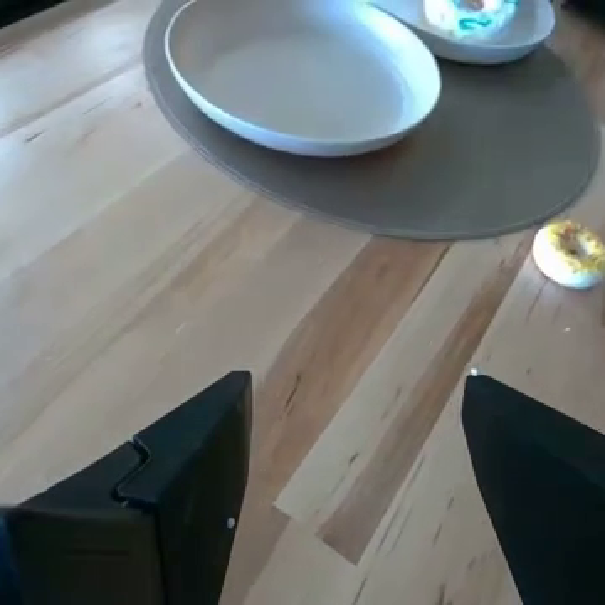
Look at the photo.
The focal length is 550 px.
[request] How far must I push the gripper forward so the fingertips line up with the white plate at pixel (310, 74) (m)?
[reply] 0.361
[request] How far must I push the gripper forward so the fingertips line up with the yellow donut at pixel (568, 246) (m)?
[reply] 0.246
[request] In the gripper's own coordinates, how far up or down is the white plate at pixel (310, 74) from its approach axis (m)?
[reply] 0.081 up
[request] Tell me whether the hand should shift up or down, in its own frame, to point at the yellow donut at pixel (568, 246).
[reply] down
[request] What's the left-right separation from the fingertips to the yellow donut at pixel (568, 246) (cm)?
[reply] 14.9 right
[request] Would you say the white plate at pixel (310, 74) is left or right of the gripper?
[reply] left
